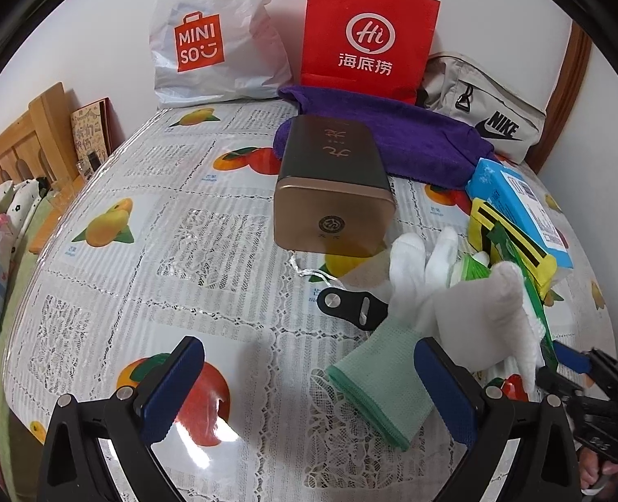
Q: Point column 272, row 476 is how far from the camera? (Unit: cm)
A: ~10 cm
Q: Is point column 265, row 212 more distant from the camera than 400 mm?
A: no
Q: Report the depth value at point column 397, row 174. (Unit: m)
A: ~0.27 m
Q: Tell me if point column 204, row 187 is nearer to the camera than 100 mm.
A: no
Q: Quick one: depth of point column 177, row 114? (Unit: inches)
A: ~14 in
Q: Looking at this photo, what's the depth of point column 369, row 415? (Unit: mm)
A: ~118 mm
